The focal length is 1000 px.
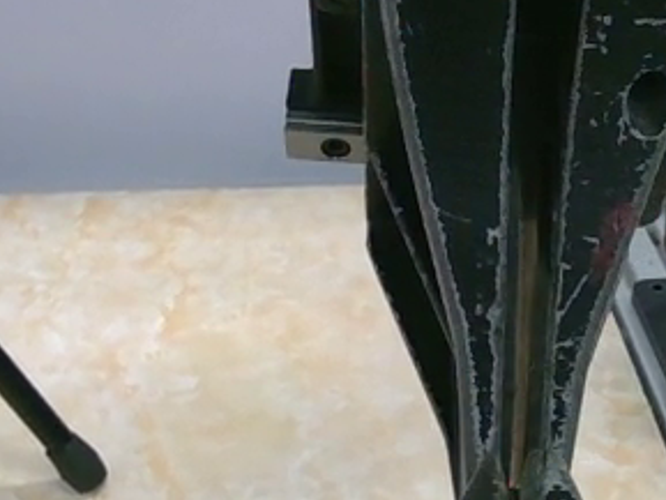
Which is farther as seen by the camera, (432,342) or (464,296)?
(432,342)

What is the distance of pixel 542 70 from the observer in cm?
14.1

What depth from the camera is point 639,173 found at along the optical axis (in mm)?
143

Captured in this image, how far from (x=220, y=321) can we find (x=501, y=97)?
1.516 ft

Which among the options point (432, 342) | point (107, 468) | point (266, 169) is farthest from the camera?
point (266, 169)

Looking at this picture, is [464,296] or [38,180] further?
[38,180]

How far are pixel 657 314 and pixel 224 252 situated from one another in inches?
10.70

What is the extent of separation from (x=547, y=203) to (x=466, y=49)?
0.026 meters

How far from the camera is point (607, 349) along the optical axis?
55.0 centimetres

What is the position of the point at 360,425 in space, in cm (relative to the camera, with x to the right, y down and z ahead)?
(1.5, 8.9, 50.8)

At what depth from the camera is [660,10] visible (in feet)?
0.444

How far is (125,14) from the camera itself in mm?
725

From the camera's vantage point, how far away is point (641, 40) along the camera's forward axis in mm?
137

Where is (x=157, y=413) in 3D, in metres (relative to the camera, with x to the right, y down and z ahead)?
(-0.086, 0.084, 0.524)

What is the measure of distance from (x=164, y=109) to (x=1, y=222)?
142 mm

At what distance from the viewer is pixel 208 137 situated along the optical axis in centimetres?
77.2

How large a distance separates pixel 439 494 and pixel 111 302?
24.1 cm

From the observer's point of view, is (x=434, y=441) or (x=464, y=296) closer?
(x=464, y=296)

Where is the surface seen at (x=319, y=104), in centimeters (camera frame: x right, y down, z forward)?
(-0.2, -2.8, 20.2)

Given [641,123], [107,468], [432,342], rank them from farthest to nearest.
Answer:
[107,468] > [432,342] > [641,123]

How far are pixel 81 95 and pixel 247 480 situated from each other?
37.3 cm

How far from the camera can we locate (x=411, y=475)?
47.5 centimetres

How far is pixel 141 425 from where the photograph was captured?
51.8 centimetres
